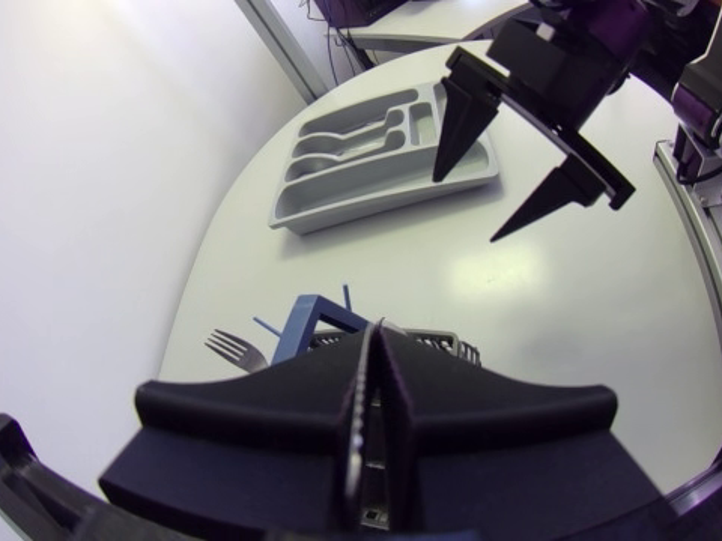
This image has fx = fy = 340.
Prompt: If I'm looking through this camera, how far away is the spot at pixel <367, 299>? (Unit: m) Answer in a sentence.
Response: The image puts the spot at pixel <367, 299> at a depth of 0.448 meters.

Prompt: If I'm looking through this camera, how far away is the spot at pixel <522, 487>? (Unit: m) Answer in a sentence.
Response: The image puts the spot at pixel <522, 487> at a depth of 0.033 meters.

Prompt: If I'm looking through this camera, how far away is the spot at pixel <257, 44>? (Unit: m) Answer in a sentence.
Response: The image puts the spot at pixel <257, 44> at a depth of 0.966 meters.

